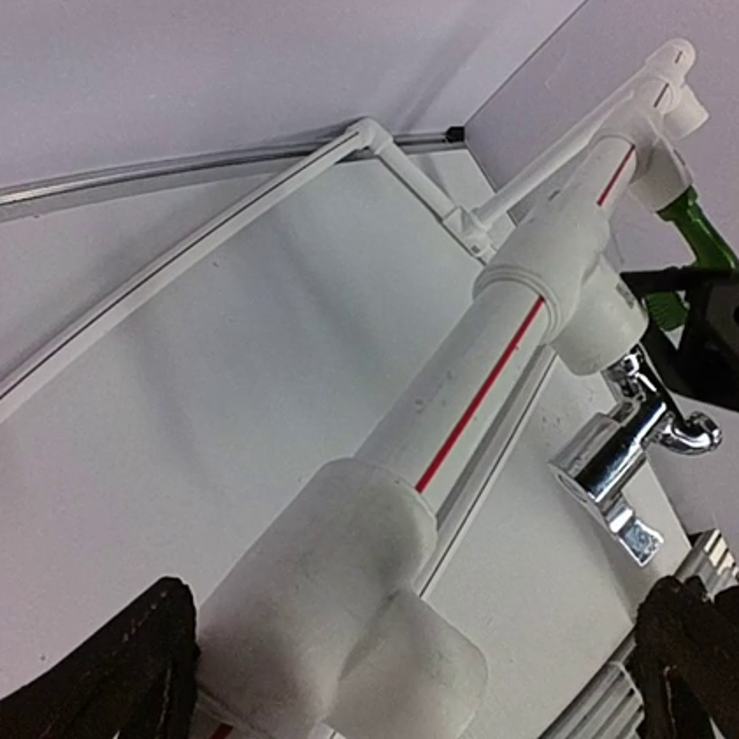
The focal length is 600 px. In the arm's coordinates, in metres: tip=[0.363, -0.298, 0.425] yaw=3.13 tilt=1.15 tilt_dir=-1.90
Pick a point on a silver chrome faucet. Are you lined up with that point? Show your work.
Silver chrome faucet: at (601, 459)
Spot straight below the gripper: (373, 617)
Gap right in the image ≈ 0.116 m
Gap up in the image ≈ 0.065 m
Image right, in the arm's axes = (cos(yaw), sin(yaw)) = (cos(3.13), sin(3.13)) = (-1.000, 0.012)
Image up, in the arm's axes = (-sin(yaw), cos(yaw)) = (-0.012, -1.000)
Move = gap right * image right + gap up * image up = 0.116 * (-1.000, 0.012) + 0.065 * (-0.012, -1.000) = (-0.117, -0.064) m
Target = tip + move = (0.363, -0.298) + (-0.117, -0.064) = (0.246, -0.362) m
Length of the move = sqrt((-0.117)^2 + (-0.064)^2) = 0.133 m
Lined up (within 0.02 m)? 0.133 >= 0.02, so no
